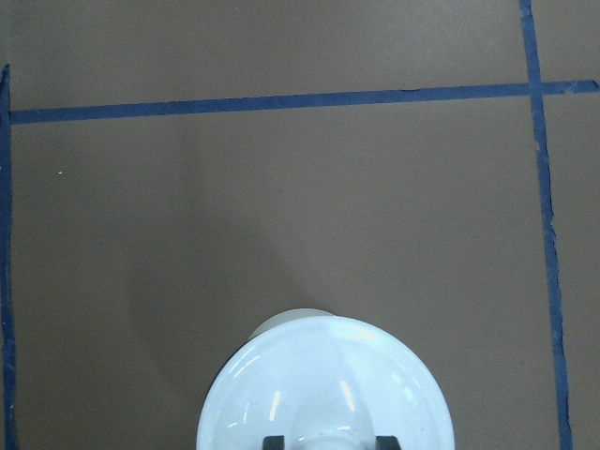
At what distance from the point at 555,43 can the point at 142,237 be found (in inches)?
13.50

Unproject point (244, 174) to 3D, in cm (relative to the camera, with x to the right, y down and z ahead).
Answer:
(-4.1, -3.8, 32.1)

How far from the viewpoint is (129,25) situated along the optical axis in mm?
324

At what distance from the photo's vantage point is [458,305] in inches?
12.64

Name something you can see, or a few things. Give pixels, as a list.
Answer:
- lid (327, 384)

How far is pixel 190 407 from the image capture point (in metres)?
0.313

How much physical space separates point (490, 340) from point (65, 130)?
13.76 inches

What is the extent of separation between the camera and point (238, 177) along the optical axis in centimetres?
32.1

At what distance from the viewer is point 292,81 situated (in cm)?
32.4

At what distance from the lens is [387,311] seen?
1.049ft

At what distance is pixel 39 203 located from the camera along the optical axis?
1.042 ft

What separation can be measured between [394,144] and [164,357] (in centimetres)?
22.9

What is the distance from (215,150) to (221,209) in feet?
0.144

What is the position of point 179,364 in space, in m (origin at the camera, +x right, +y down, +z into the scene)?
(-0.087, 0.099, 0.315)

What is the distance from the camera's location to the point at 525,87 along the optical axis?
0.328 metres
